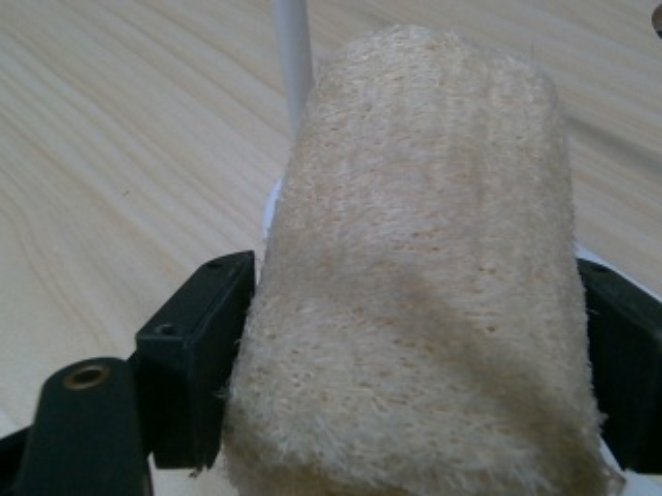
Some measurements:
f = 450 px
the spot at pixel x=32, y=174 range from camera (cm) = 16.9
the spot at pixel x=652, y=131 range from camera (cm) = 16.5
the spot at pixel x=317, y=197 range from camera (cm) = 6.7
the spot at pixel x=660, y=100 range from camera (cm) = 17.2
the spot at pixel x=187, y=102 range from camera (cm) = 18.3
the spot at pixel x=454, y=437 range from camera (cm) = 5.0
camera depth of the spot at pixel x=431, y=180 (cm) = 6.1
